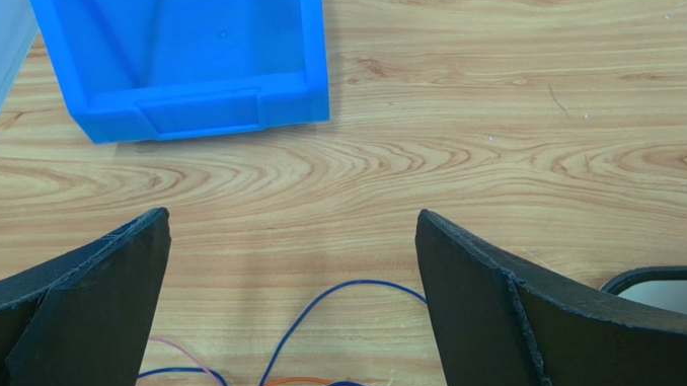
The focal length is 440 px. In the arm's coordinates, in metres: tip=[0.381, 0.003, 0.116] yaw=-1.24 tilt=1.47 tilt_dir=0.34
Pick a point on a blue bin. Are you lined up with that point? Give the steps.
Blue bin: pixel (178, 9)
Where the gripper would land if lowered vertically: (312, 308)
Error right in the picture ≈ -0.112 m
Error up in the picture ≈ 0.255 m
Picture right, in the arm's axes = (cos(yaw), sin(yaw)) = (cos(-1.24), sin(-1.24)) = (0.325, -0.946)
Picture up, in the arm's axes = (-sin(yaw), cos(yaw)) = (0.946, 0.325)
Move = error right * picture right + error up * picture up = -0.112 * (0.325, -0.946) + 0.255 * (0.946, 0.325) = (0.205, 0.189) m
New position = tip + move = (0.381, 0.003) + (0.205, 0.189) = (0.586, 0.192) m
Distance to move = sqrt(0.205^2 + 0.189^2) = 0.279 m
Lined up (within 0.02 m)? 0.279 >= 0.02, so no
